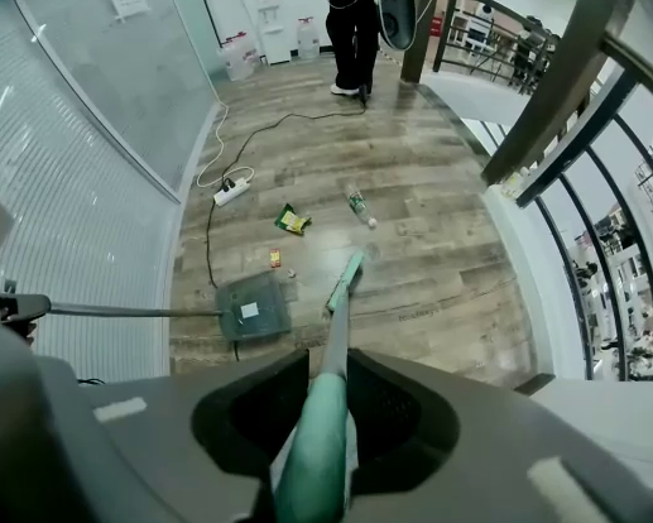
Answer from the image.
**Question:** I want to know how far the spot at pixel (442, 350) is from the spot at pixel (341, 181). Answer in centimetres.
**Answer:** Approximately 95.9 cm.

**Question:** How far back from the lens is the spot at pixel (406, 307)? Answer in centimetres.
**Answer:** Depth: 75.6 cm.

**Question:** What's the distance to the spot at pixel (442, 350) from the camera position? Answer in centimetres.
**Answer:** 68.2 cm.

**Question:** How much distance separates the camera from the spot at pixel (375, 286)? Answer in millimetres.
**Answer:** The depth is 797 mm.

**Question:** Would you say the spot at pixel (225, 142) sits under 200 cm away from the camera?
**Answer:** Yes

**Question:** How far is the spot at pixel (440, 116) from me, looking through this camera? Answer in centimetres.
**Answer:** I'd estimate 119.2 cm.

